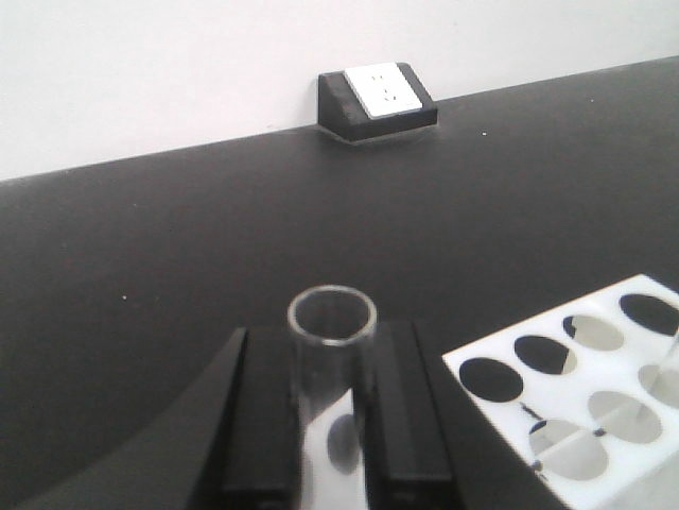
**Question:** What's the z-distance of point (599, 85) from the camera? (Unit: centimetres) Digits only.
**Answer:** 90.5

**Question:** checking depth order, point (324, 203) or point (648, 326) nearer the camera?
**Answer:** point (648, 326)

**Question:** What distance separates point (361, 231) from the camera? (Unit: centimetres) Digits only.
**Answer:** 47.8

